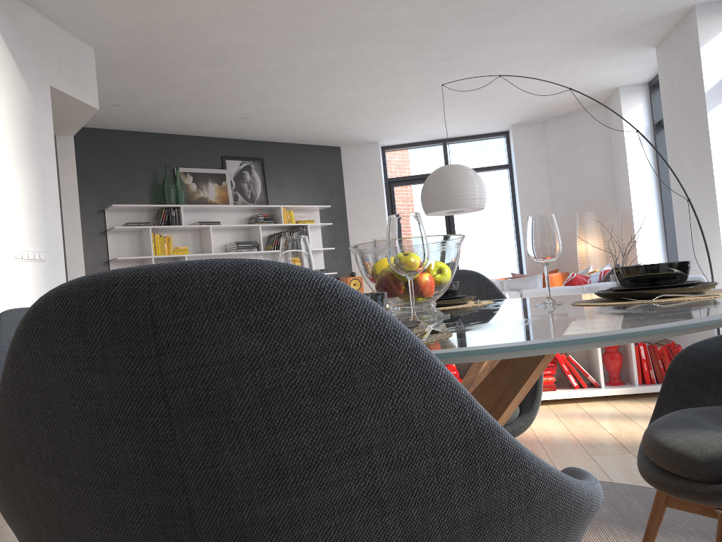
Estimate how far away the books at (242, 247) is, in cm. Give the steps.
Edges: (225, 247), (259, 246)
Physical size ≈ 45.3 cm
Apparent size = √((259 - 225)² + (247 - 246)²) = 34 px
Focal length ≈ 630 px
Distance = focal length × physical size / apparent size = 630 × 45.3 / 34 = 839.4 cm
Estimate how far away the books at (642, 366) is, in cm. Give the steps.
Edges: (639, 343), (646, 384)
Physical size ≈ 27.0 cm
Apparent size = √((646 - 639)² + (384 - 343)²) = 42 px
Distance = focal length × physical size / apparent size = 630 × 27.0 / 42 = 405.0 cm
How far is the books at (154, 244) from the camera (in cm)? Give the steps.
Edges: (152, 233), (155, 255)
Physical size ≈ 25.8 cm
Apparent size = √((155 - 152)² + (255 - 233)²) = 22 px
Distance = focal length × physical size / apparent size = 630 × 25.8 / 22 = 738.8 cm
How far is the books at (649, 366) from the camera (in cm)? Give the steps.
Edges: (644, 342), (654, 384)
Physical size ≈ 27.5 cm
Apparent size = √((654 - 644)² + (384 - 342)²) = 43 px
Distance = focal length × physical size / apparent size = 630 × 27.5 / 43 = 402.9 cm
